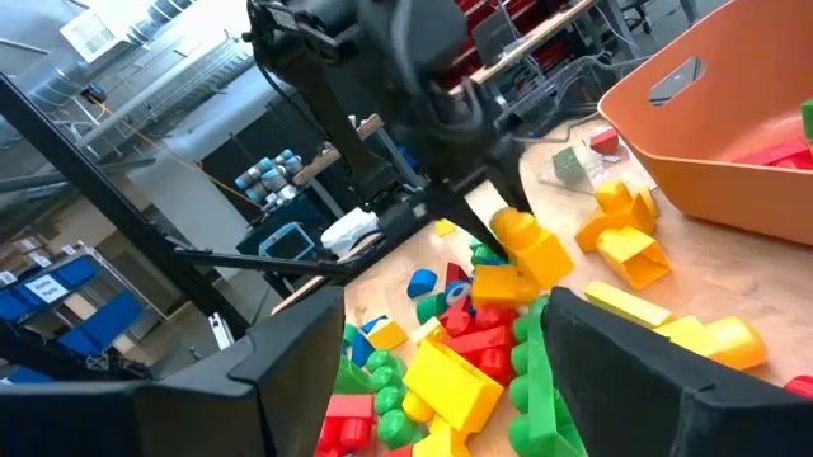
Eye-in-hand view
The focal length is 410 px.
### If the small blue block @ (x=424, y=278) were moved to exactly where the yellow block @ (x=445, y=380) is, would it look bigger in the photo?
Yes.

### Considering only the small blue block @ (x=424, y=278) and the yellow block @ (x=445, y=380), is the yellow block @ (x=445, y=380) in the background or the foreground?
The foreground.

